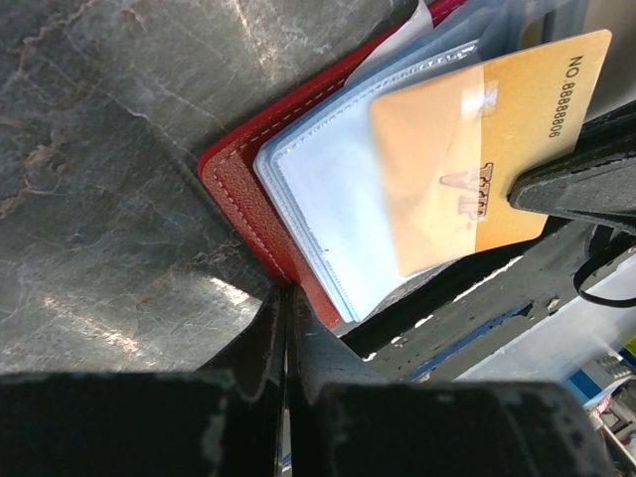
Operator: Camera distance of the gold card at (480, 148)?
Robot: 4.8 inches.
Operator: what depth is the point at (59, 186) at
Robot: 3.4 inches.
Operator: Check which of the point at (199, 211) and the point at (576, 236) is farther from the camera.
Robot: The point at (576, 236).
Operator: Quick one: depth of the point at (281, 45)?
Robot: 3.6 inches.
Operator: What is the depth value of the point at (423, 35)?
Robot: 4.1 inches.
